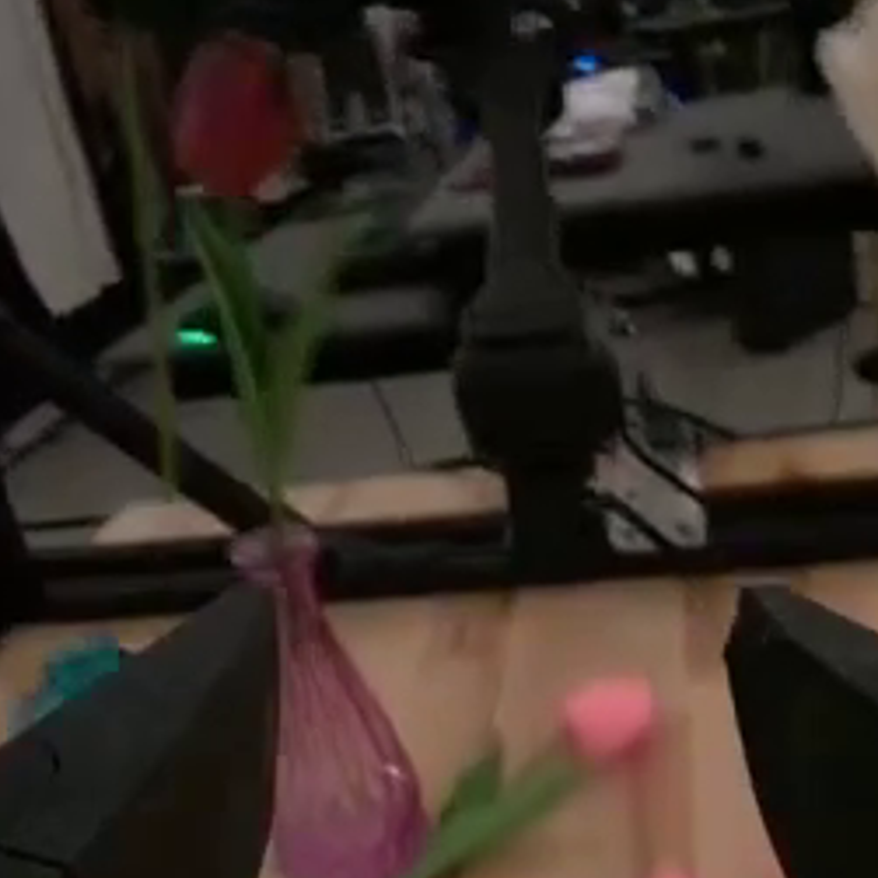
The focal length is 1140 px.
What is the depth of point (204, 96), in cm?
35.3
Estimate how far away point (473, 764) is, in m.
0.513
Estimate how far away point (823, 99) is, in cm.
118.0
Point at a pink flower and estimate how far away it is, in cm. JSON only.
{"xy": [613, 708], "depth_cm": 50.2}
